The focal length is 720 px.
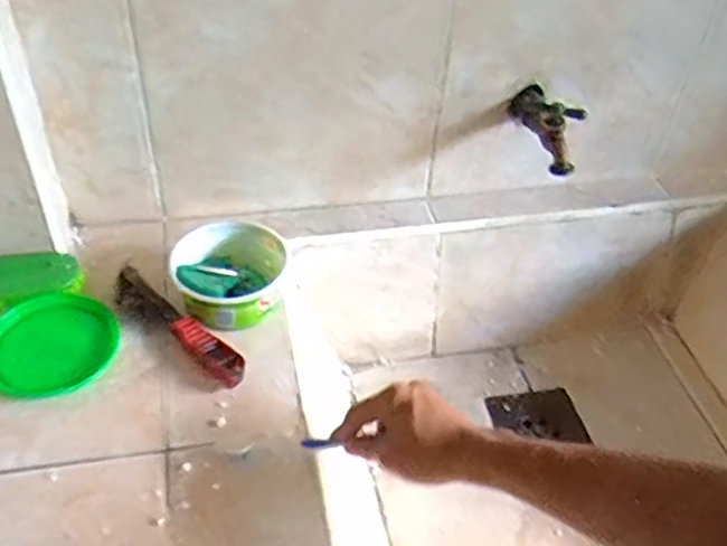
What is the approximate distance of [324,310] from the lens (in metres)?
0.863

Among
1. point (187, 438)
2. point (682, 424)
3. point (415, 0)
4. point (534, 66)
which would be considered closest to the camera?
point (187, 438)

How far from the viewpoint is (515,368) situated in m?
0.933

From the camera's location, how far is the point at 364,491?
0.763 meters

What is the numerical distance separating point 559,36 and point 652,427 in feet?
1.602

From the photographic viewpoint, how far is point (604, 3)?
0.753m

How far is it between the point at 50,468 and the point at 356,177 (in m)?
0.444

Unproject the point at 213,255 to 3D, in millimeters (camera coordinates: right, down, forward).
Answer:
(-154, -18, 742)

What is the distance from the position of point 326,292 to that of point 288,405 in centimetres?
23.4

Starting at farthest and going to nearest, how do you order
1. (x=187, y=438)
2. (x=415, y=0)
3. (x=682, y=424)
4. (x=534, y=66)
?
(x=682, y=424)
(x=534, y=66)
(x=415, y=0)
(x=187, y=438)

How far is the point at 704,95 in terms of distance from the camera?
922mm

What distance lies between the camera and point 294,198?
0.848m

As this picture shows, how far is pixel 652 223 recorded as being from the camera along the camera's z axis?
3.004 feet

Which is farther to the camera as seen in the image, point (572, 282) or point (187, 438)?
point (572, 282)

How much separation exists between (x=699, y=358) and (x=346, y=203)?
482mm

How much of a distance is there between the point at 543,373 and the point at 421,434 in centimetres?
47.1

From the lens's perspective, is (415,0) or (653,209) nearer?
(415,0)

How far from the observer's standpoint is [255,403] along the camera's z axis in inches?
25.10

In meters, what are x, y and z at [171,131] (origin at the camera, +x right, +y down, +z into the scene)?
(-0.197, -0.145, 0.743)

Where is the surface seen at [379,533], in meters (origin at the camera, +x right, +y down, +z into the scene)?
(0.016, 0.264, 0.736)

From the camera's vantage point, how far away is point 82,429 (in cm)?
62.0

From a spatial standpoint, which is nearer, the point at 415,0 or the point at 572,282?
the point at 415,0

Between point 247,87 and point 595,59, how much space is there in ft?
1.268
